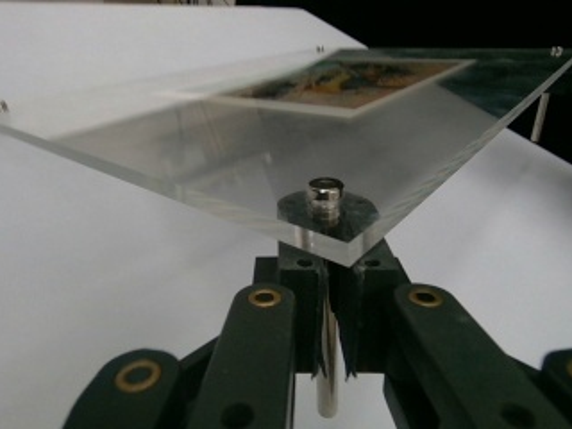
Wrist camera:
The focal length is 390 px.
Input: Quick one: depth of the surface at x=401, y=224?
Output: Its depth is about 24.2 centimetres.
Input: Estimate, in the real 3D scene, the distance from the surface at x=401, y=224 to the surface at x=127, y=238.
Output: Roughly 15.8 centimetres in a straight line.
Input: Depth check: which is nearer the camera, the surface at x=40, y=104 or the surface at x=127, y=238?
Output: The surface at x=127, y=238, it seems.
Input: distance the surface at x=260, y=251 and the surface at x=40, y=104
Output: Just about 15.8 centimetres.
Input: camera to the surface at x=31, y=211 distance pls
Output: About 17.7 centimetres.
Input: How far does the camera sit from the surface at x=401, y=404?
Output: 7.0 centimetres.
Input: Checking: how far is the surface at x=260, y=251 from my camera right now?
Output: Roughly 19.5 centimetres from the viewpoint.
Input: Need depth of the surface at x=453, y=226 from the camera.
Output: I'd estimate 25.3 centimetres.
